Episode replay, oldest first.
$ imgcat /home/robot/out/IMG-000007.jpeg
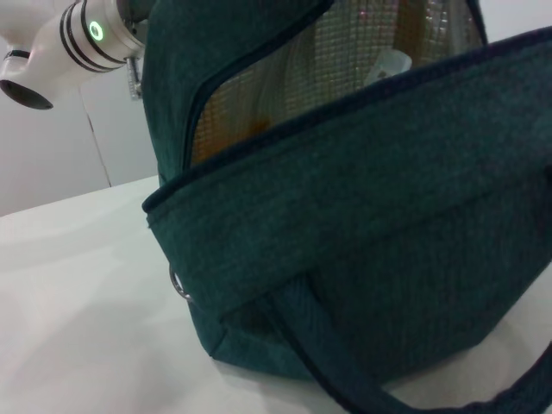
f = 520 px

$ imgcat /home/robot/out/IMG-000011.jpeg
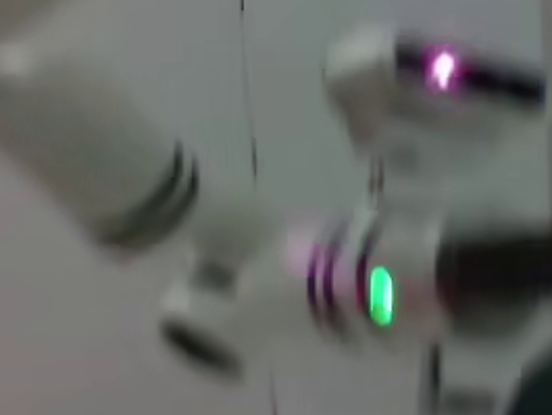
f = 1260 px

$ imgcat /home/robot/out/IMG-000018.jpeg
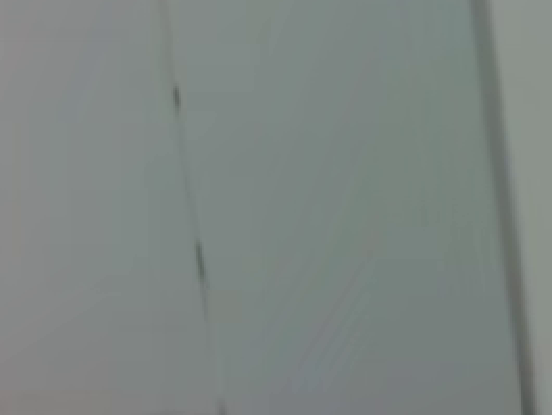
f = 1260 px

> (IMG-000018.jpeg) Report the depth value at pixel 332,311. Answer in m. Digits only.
1.32
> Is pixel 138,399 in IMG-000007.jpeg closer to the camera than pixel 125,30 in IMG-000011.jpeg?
yes
